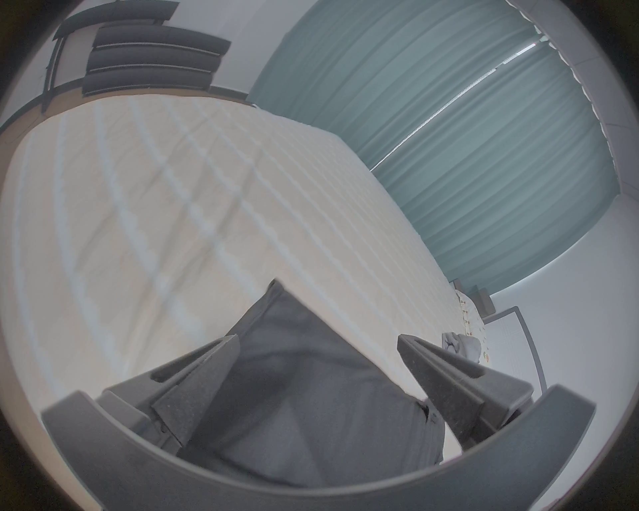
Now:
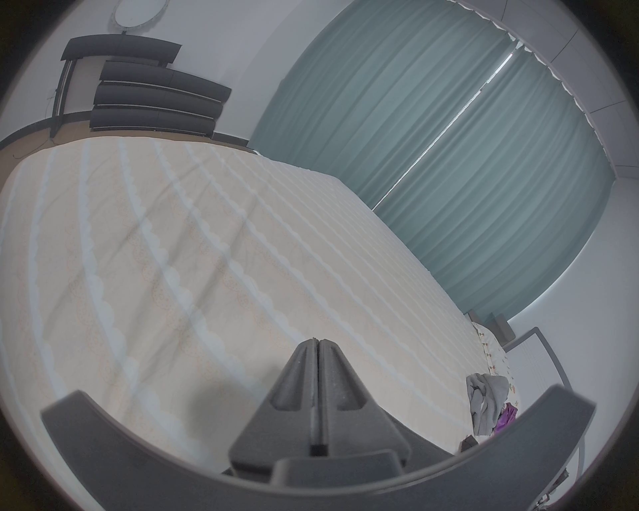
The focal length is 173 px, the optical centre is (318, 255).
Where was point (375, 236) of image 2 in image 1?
[370, 195]
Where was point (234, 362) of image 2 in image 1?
[247, 275]
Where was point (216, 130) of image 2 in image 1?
[213, 83]
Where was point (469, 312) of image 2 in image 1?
[455, 281]
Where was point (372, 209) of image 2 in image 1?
[371, 169]
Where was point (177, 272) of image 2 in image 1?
[199, 207]
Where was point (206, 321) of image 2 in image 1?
[225, 244]
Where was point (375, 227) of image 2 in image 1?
[372, 187]
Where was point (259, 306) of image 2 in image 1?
[266, 236]
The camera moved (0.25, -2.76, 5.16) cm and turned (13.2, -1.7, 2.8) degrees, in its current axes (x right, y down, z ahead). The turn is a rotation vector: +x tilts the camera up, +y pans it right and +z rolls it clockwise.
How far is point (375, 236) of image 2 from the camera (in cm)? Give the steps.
Match in image 1: (370, 195)
Lens distortion: small
Corrected for the turn = (370, 195) rotated by (-13.2, 1.7, -2.8) degrees = (371, 234)
Shift in x = 371 - 375 = -4 px, too small to triangulate
Estimated depth ≈ 69.9 cm
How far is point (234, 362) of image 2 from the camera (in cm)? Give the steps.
Match in image 1: (247, 275)
Lens distortion: too large to triangulate
Estimated depth ≈ 13.8 cm
